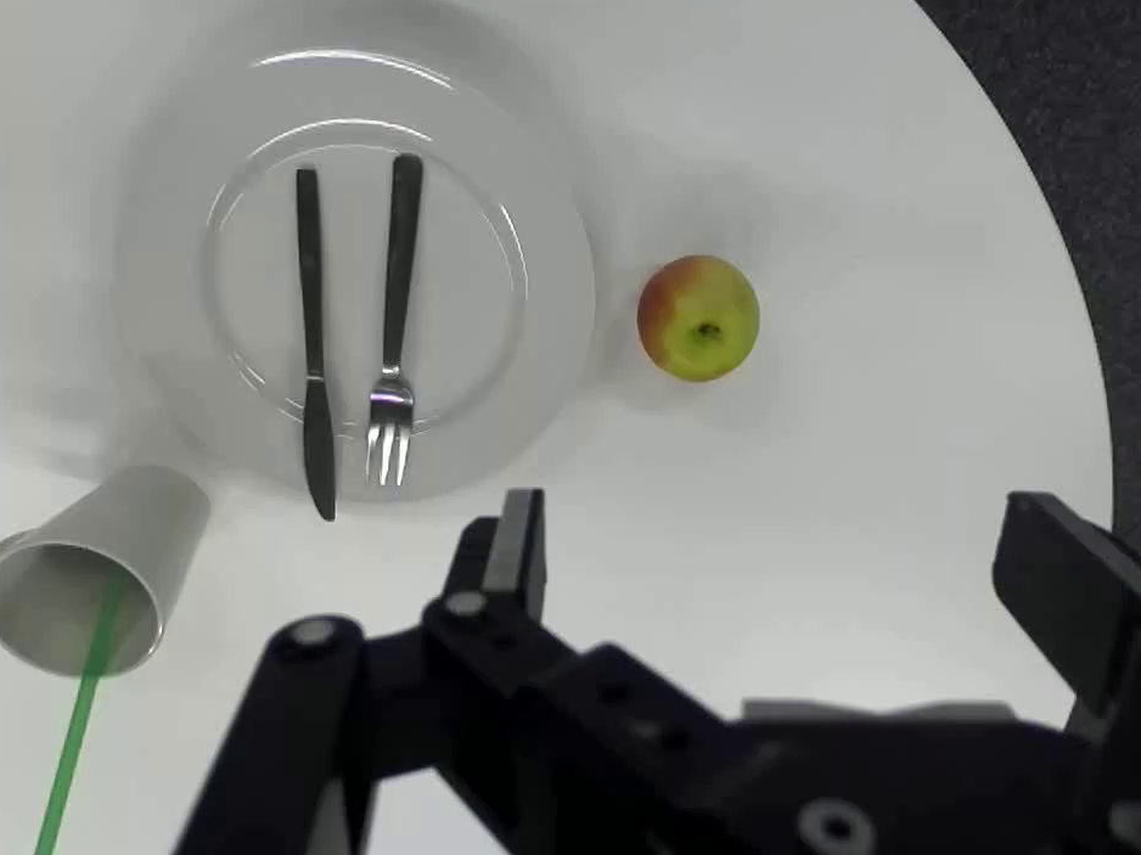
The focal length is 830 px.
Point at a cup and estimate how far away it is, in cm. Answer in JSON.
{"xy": [121, 540], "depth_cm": 42.4}
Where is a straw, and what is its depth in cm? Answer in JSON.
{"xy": [99, 650], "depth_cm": 44.0}
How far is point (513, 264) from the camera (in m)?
0.466
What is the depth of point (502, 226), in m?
0.456
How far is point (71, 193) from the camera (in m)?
0.441
